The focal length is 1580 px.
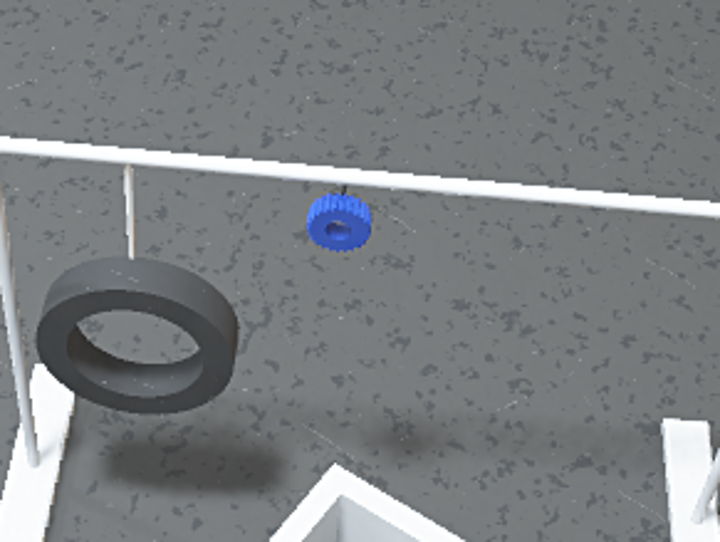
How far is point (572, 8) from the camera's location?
1365 millimetres

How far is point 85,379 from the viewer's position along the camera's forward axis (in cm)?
89.8

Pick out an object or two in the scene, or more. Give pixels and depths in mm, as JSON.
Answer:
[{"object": "gear", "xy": [332, 214], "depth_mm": 803}]

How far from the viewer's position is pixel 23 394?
37.22 inches

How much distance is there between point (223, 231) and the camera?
116.5 cm

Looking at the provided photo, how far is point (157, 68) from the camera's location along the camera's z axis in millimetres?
1277
